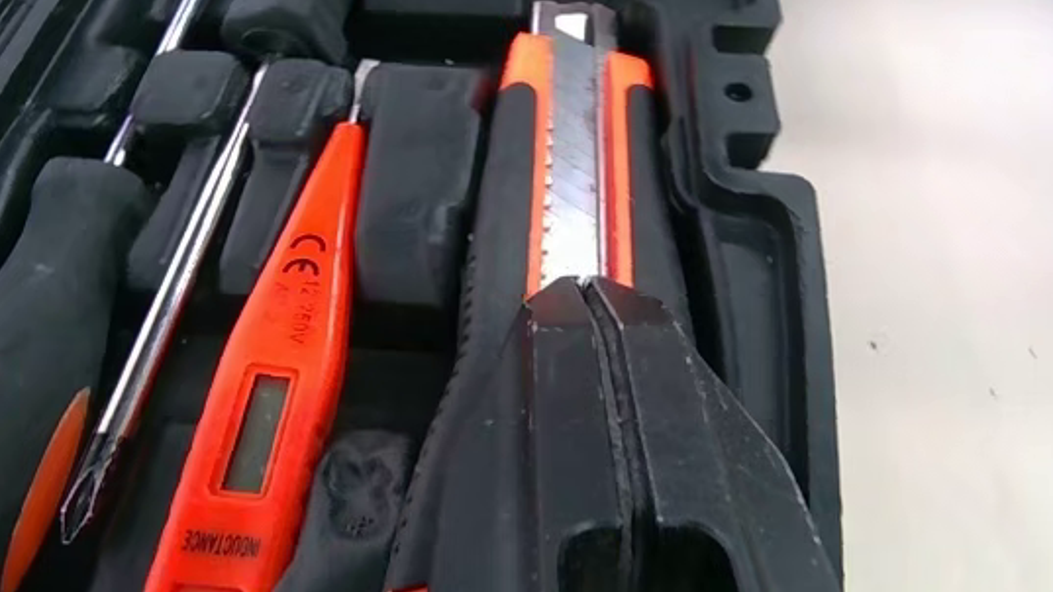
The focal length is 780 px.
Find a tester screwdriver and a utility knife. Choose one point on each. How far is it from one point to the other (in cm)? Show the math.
Tester screwdriver: pixel (257, 459), depth: about 10.5 cm
Utility knife: pixel (571, 146), depth: about 12.9 cm
Gap in the image plane: about 6.4 cm
Depth gap = 12.9 - 10.5 = 2.4 cm
Total distance = sqrt(gap in the image plane^2 + depth gap^2) = sqrt(6.4^2 + 2.4^2) = 6.8 cm
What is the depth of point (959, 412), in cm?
13.0
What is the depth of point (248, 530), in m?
0.100
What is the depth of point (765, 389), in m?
0.104
